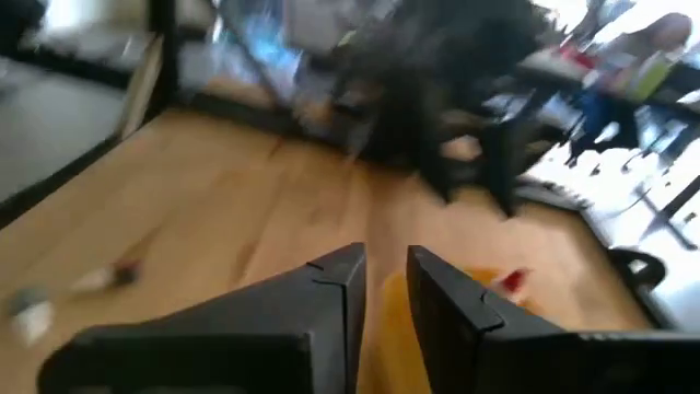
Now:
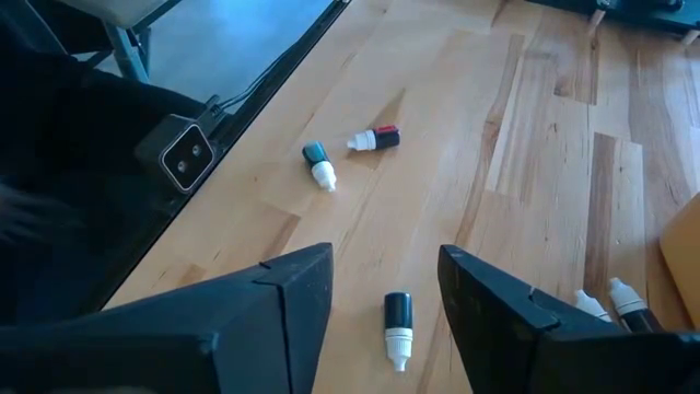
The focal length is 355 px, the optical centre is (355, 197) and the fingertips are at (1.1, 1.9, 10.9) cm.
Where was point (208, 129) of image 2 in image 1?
out of view
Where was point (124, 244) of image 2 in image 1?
out of view
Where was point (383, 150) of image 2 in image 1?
[118, 289]
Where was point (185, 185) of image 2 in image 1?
out of view
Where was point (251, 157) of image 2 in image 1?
out of view
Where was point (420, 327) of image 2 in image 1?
out of view
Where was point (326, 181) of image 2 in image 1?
[26, 331]
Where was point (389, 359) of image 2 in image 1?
out of view
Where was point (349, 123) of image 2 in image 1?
[88, 262]
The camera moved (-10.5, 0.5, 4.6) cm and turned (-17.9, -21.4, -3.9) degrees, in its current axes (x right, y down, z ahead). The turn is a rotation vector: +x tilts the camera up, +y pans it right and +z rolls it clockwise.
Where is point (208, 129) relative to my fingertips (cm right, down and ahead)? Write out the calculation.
In image 1: out of view, so can't triangulate
Depth ≈ 30.8 cm
Right of the camera = (x - centre x) × depth / focal length = (208 - 355) × 30.8 / 355 = -12.8 cm
Down from the camera = (y - centre y) × depth / focal length = (129 - 197) × 30.8 / 355 = -5.9 cm
From the fingertips = (right, down, depth) - fingertips = (-12.8, -5.9, 30.8) - (1.1, 1.9, 10.9) = (-13.9, -7.8, 19.9) cm
Between the fingers? no
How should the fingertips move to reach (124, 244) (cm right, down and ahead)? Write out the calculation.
In image 1: out of view, so can't triangulate
Depth ≈ 27.5 cm
Right of the camera ≈ -18.2 cm
Down from the camera ≈ 3.7 cm
From the fingertips = (right, down, depth) - fingertips = (-18.2, 3.7, 27.5) - (1.1, 1.9, 10.9) = (-19.3, 1.8, 16.6) cm
Between the fingers? no
